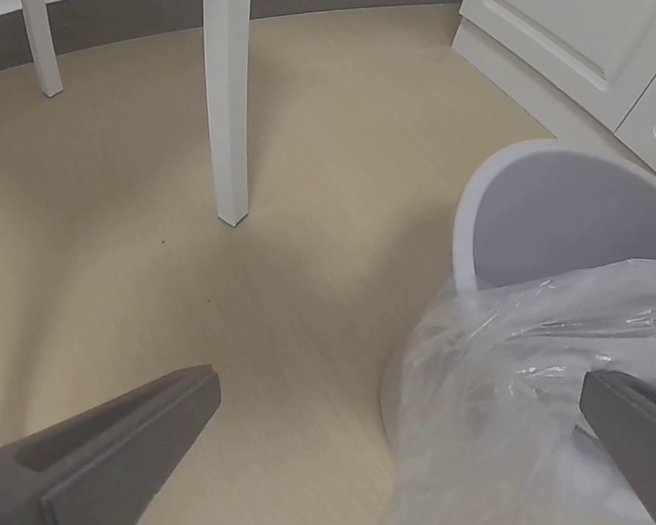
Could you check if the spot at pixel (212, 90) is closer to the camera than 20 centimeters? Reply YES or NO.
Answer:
NO.
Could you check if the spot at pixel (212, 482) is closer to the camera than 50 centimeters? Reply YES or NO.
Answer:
YES.
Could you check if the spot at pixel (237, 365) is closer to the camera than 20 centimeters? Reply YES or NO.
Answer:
NO.
